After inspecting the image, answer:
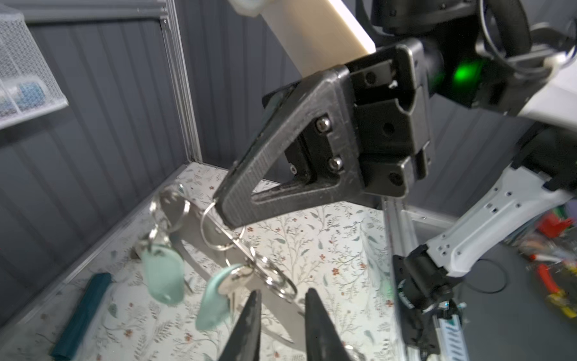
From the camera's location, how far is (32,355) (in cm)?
36.6

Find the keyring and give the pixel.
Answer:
[213, 231]

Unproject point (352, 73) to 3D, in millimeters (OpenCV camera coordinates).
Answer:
(34, -53, 116)

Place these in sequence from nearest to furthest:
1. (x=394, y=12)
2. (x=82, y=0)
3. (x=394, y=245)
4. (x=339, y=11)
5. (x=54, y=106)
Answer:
(x=339, y=11)
(x=394, y=12)
(x=54, y=106)
(x=82, y=0)
(x=394, y=245)

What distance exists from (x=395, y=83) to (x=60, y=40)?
0.595 meters

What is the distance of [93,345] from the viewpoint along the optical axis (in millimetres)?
387

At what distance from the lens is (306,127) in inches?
4.61

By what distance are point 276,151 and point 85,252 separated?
0.691 meters

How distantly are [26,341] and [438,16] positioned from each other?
28.34 inches

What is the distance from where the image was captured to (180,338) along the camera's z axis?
410 millimetres

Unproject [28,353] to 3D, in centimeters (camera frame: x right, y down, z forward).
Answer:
(-45.8, 28.3, 36.8)

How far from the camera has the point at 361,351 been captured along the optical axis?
1.412 ft

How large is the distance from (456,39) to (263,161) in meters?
0.177

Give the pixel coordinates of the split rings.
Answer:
[279,285]

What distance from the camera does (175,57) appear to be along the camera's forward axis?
2.113 ft

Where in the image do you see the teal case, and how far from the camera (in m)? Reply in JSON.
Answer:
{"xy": [84, 316], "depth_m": 0.396}

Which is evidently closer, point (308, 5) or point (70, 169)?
point (308, 5)

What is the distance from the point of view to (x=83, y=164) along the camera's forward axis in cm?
48.1

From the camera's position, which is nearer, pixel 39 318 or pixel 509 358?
pixel 39 318

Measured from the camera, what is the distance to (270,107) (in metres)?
0.128
